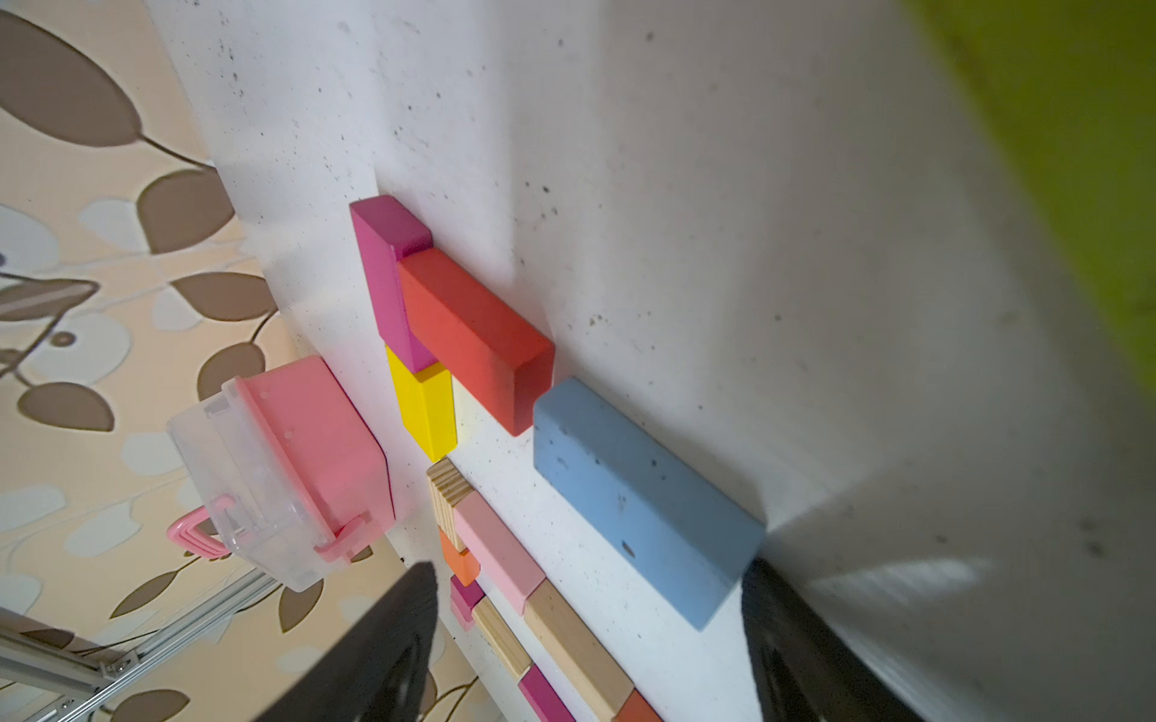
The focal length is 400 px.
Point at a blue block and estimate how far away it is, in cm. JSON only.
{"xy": [664, 517], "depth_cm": 8.8}
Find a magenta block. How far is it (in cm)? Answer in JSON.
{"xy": [391, 234], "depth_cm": 13.5}
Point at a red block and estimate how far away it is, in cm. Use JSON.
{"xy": [483, 342], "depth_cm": 11.3}
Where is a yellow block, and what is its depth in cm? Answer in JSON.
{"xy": [423, 389], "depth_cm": 17.6}
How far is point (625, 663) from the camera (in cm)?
17.6
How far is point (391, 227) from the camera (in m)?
0.14
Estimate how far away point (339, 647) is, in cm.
6.9
